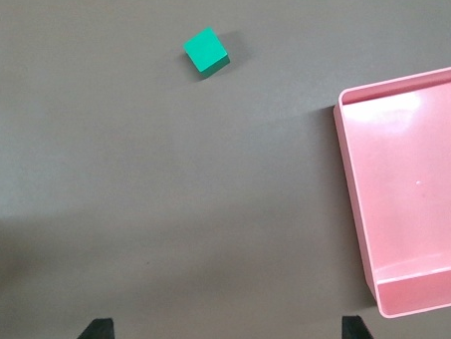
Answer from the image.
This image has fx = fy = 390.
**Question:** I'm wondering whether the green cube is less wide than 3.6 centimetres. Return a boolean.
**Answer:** False

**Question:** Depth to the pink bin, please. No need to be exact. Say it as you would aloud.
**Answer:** Fifty-seven centimetres

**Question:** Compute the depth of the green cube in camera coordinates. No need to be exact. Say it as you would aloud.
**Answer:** Fifty-six centimetres

